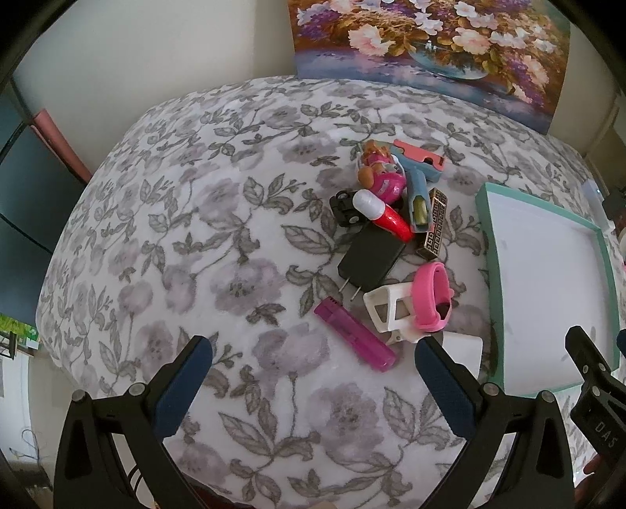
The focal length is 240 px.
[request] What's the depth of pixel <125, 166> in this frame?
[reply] 0.366m
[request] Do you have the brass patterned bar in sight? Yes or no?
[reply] yes
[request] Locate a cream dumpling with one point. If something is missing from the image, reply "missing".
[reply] missing
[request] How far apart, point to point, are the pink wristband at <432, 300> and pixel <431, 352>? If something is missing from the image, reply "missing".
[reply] 0.076m
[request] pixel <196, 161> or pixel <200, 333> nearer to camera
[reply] pixel <200, 333>
